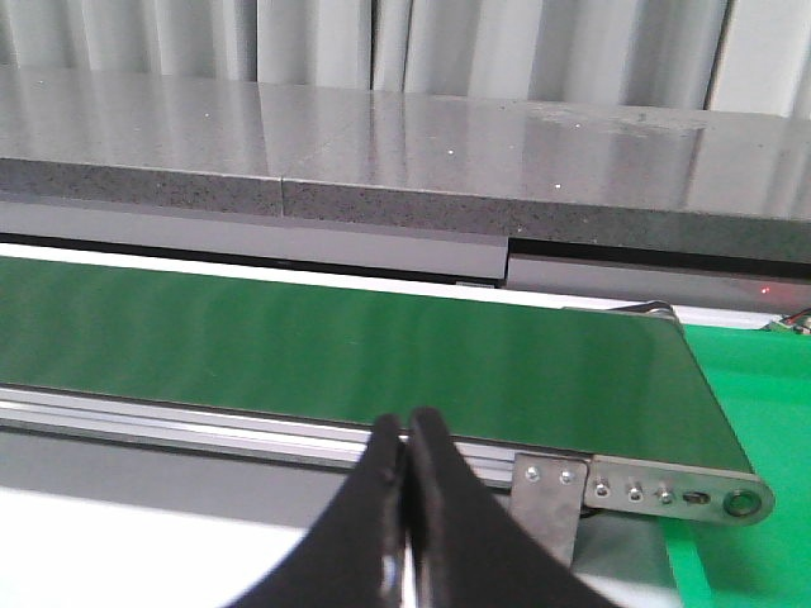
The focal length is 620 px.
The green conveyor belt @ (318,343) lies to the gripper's left.
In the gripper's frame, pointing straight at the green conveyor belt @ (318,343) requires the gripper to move down.
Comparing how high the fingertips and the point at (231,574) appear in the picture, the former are higher.
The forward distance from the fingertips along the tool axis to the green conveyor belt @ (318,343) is 24 cm.
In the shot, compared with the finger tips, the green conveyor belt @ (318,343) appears higher.
